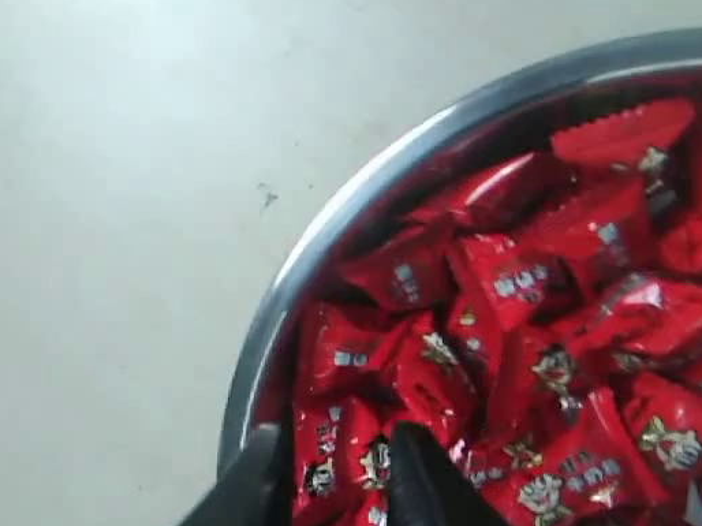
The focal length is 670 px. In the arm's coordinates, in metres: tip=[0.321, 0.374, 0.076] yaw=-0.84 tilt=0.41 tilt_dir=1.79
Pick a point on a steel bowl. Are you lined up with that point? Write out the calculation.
Steel bowl: pixel (361, 185)
Where the gripper would land: (416, 386)
Gap right in the image ≈ -0.015 m
Gap up in the image ≈ 0.050 m
Image right, in the arm's axes = (cos(yaw), sin(yaw)) = (cos(-0.84), sin(-0.84)) = (0.667, -0.745)
Image up, in the arm's axes = (-sin(yaw), cos(yaw)) = (0.745, 0.667)
Move = gap right · image right + gap up · image up = -0.015 · (0.667, -0.745) + 0.050 · (0.745, 0.667) = (0.027, 0.045) m
Goal = tip + move = (0.321, 0.374) + (0.027, 0.045) = (0.348, 0.419) m
Distance to move = √(0.027² + 0.045²) = 0.052 m
Lined up (within 0.02 m)? 0.052 ≥ 0.02, so no
